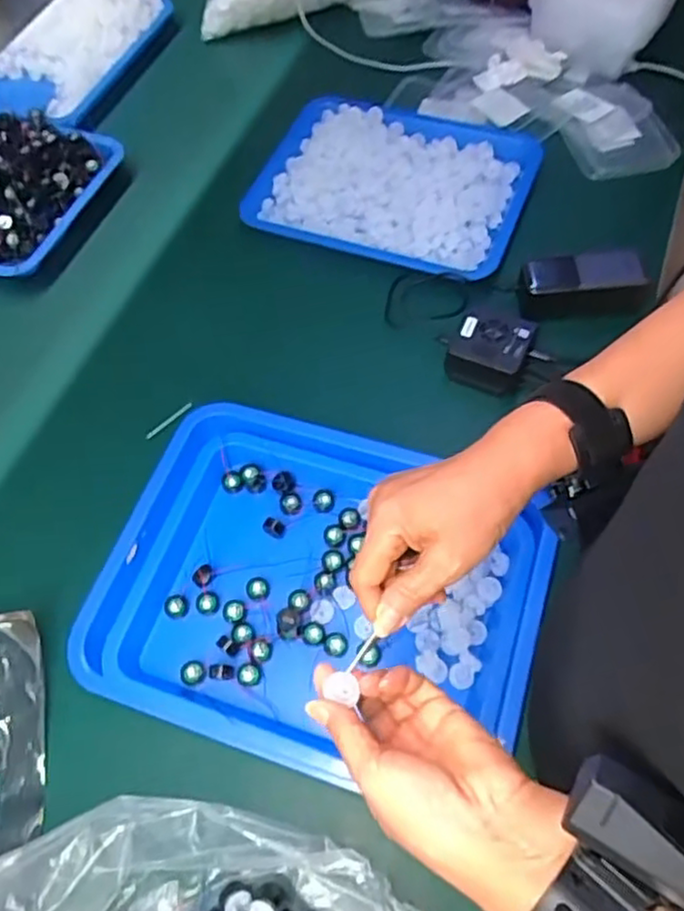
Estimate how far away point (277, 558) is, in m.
0.561
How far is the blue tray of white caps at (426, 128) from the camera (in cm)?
82.8
